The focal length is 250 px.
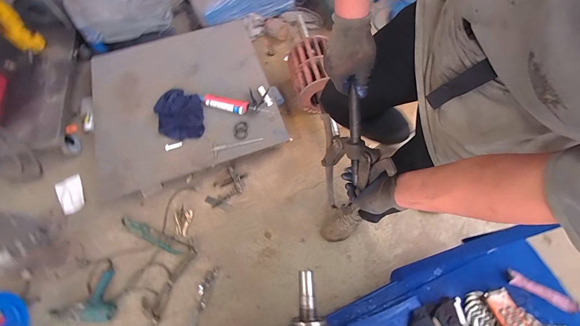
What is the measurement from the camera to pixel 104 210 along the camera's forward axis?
1.261 metres

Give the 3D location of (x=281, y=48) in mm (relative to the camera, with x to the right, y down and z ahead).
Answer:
(-58, -769, 1696)

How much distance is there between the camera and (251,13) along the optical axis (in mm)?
1650

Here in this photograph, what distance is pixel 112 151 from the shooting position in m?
1.360

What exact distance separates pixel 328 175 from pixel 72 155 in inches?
56.07

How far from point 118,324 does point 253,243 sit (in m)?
0.660

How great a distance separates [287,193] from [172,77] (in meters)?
0.939

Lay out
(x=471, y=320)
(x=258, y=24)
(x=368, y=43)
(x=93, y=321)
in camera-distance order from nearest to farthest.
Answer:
(x=368, y=43) < (x=471, y=320) < (x=93, y=321) < (x=258, y=24)

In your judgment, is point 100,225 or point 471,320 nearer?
point 471,320

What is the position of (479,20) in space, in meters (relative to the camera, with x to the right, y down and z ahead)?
(0.231, -0.174, 0.309)

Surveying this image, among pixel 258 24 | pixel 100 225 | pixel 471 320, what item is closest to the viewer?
pixel 471 320

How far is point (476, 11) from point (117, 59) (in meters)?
1.727

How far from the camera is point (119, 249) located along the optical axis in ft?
4.024

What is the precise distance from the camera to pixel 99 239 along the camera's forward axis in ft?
3.963

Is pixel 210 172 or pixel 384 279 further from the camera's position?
pixel 210 172

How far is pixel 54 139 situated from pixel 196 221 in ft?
2.703

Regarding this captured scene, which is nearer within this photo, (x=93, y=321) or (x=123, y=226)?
(x=93, y=321)

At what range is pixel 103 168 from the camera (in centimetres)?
132.3

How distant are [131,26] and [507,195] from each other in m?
1.926

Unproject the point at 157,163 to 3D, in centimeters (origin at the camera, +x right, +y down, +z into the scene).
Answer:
(-64.7, 0.3, 123.2)

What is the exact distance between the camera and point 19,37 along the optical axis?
136.7cm

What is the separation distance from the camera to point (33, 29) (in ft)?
4.677

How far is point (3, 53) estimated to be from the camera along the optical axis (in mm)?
1317
